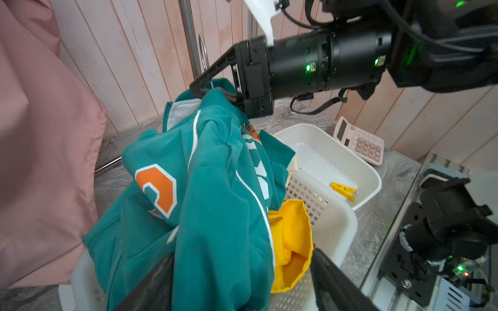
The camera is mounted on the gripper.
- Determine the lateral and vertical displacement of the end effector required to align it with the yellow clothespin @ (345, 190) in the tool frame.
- right 9.6 inches, down 6.5 inches
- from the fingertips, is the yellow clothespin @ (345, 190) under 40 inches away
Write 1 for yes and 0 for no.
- 1
